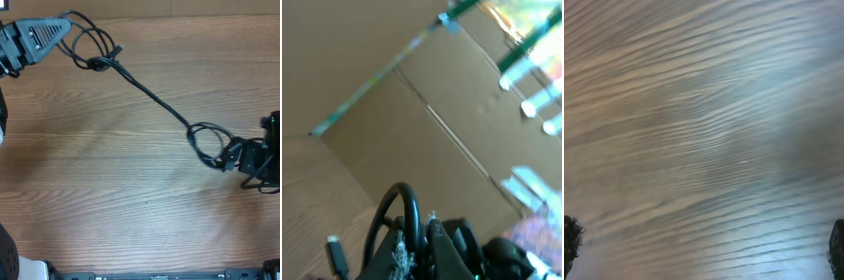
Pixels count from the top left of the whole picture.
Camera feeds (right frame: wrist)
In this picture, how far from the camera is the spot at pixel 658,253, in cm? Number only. 27.4
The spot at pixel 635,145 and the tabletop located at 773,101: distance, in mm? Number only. 143
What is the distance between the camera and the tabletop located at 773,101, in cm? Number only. 21.2
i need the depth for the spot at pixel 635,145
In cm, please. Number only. 26.2
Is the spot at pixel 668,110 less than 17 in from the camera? yes
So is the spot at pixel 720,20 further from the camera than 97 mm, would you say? yes
